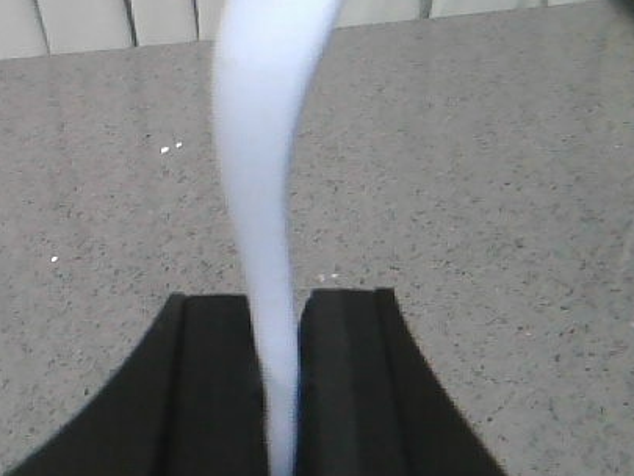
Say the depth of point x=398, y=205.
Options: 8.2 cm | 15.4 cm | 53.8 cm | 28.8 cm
53.8 cm
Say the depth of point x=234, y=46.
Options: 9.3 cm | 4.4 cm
9.3 cm
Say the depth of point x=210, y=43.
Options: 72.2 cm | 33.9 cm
72.2 cm
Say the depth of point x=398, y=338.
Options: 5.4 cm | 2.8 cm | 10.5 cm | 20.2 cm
10.5 cm
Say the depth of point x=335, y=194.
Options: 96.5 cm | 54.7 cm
54.7 cm
